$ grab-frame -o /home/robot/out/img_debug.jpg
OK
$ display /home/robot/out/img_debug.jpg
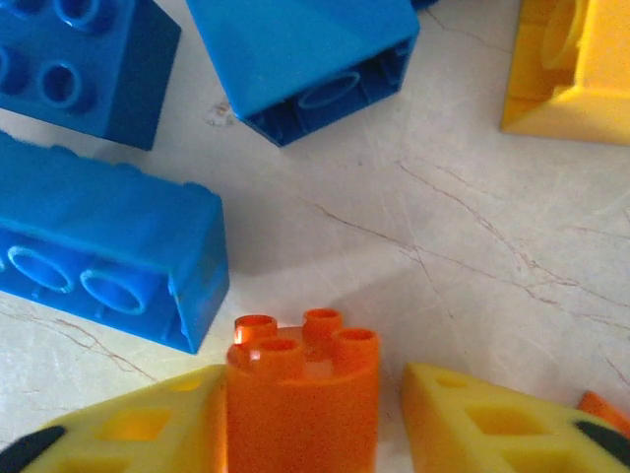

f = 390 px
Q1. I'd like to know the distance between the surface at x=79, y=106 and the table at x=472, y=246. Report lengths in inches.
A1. ~3.5 in

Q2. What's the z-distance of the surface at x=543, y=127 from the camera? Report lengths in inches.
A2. ~3.0 in

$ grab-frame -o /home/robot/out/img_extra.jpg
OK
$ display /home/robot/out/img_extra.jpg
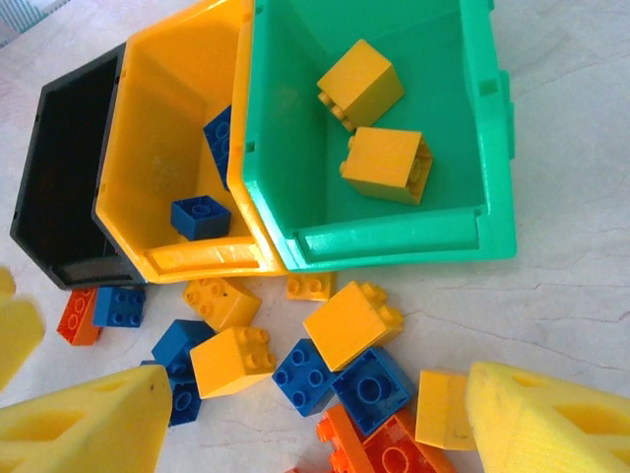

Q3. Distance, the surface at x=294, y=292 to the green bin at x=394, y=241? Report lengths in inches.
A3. ~3.1 in

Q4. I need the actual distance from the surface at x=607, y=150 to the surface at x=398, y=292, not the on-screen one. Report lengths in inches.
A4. ~5.0 in

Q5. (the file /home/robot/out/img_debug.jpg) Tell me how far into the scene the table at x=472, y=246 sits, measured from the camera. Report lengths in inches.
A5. ~3.5 in

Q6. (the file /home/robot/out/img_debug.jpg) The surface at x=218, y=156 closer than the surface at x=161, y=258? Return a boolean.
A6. false

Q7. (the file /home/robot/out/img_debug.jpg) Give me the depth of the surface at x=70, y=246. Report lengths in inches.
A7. ~2.5 in

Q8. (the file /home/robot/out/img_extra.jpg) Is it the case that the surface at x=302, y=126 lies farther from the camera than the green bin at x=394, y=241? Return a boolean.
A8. true

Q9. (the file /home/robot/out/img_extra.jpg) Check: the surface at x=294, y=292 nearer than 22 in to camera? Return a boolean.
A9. true

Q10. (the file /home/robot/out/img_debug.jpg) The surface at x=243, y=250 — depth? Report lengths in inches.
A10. ~3.8 in

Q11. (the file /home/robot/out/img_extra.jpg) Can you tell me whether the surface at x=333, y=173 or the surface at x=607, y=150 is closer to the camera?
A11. the surface at x=607, y=150

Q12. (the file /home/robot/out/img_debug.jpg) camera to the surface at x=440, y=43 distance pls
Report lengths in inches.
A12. ~3.4 in

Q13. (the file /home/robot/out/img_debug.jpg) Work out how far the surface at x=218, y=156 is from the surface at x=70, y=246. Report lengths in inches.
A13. ~1.7 in

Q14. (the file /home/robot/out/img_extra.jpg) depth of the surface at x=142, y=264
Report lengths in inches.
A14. ~10.7 in

